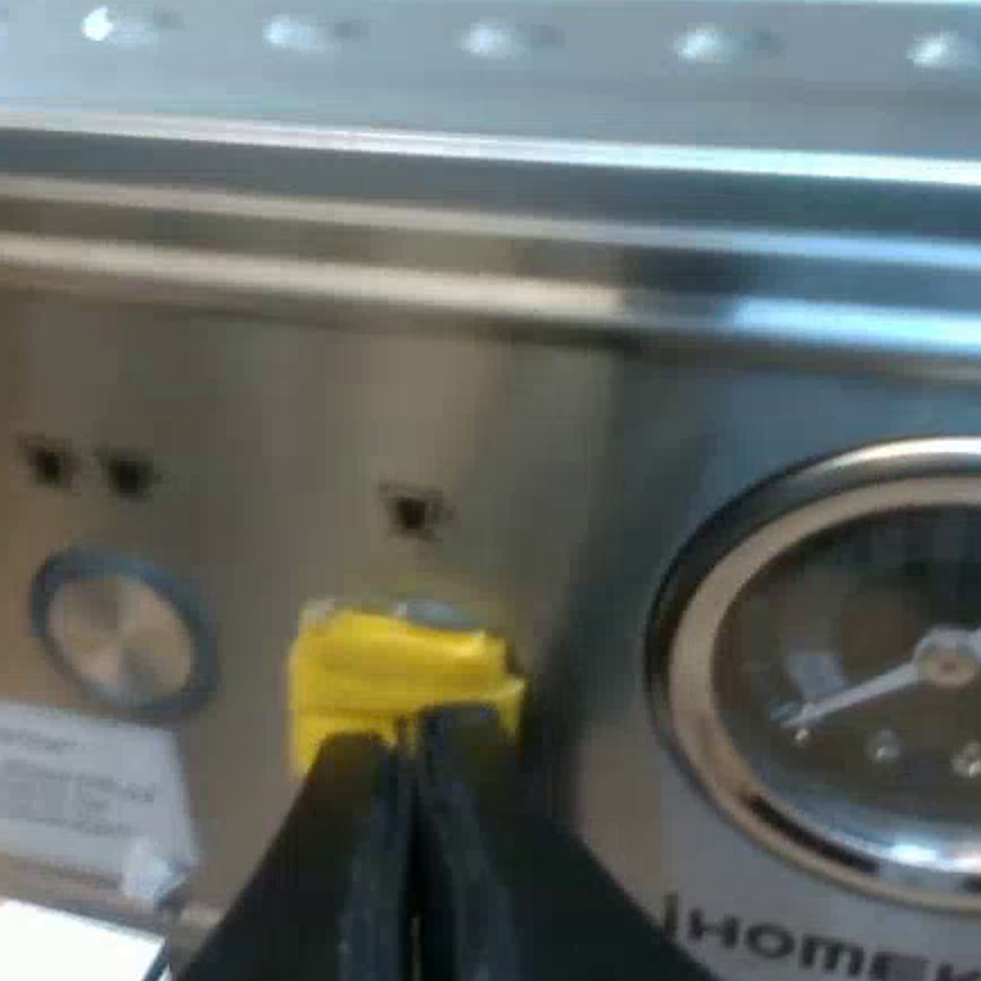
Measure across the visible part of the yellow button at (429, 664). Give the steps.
Real size ≈ 2.2 cm
Edges: (287, 696), (512, 646)
Size in pixels = √((512 - 287)² + (696 - 646)²) = 230 px
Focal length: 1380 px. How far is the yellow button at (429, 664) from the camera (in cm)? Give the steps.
Distance = focal length · real size / size in pixels = 1380 · 2.2 / 230 = 13.2 cm
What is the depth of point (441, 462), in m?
0.111
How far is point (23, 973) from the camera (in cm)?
37.3
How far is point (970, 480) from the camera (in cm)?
9.8
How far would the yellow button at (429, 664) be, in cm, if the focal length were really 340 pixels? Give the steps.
Distance = focal length · real size / size in pixels = 340 · 2.2 / 230 = 3.3 cm
